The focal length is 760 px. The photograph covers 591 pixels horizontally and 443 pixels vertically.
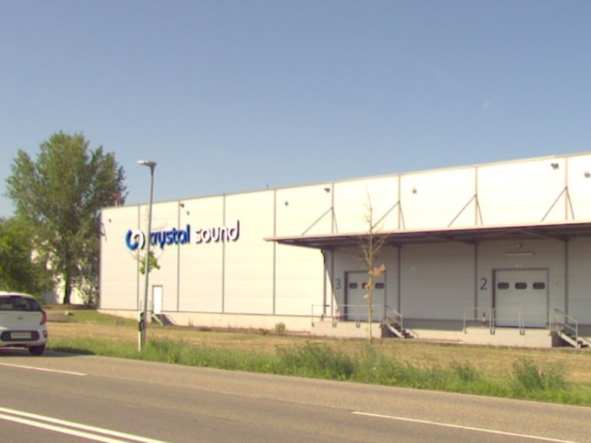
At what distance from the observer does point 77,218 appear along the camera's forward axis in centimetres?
7855

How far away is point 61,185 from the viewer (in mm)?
76260

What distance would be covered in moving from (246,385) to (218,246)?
4293cm

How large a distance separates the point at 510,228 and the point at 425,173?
33.4ft

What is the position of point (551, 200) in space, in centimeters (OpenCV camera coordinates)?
(1295, -100, 3879)

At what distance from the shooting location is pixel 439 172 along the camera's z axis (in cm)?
4347

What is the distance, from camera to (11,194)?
76.1m

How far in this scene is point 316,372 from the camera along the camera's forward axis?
14148mm

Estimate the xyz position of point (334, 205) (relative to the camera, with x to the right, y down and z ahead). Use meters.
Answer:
(2.48, -0.93, 48.20)

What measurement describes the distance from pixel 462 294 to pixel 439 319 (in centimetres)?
196

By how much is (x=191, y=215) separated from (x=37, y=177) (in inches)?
1132

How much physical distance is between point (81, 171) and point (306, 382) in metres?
68.5

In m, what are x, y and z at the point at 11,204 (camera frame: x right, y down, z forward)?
(-27.86, -1.61, 75.14)

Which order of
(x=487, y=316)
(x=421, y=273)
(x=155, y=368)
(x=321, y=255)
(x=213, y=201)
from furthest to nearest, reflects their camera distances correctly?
(x=213, y=201), (x=321, y=255), (x=421, y=273), (x=487, y=316), (x=155, y=368)

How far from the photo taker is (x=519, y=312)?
36.9 metres

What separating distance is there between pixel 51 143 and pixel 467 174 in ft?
164

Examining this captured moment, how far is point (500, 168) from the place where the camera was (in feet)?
134

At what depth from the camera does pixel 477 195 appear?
136 feet

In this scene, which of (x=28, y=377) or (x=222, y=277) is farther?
(x=222, y=277)

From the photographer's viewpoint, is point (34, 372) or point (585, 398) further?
point (34, 372)

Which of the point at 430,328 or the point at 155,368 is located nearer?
the point at 155,368

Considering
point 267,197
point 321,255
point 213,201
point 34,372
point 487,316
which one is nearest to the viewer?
point 34,372

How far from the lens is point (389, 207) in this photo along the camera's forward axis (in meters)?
45.5
